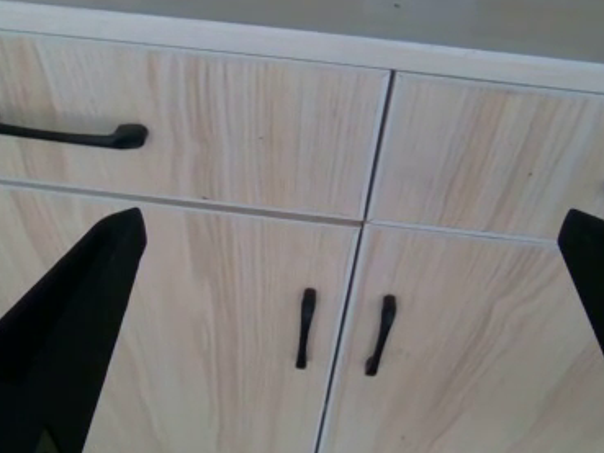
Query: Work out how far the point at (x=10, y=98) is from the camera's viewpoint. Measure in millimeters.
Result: 363 mm, roughly.
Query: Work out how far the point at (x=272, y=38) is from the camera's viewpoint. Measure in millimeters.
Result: 310 mm, roughly.
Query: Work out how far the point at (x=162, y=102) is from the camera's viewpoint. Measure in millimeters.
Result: 348 mm, roughly.
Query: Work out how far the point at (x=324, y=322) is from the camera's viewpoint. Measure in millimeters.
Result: 504 mm, roughly.
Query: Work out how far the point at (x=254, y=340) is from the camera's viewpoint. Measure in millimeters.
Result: 542 mm, roughly.
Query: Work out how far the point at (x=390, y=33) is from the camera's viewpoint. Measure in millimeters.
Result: 310 mm, roughly.
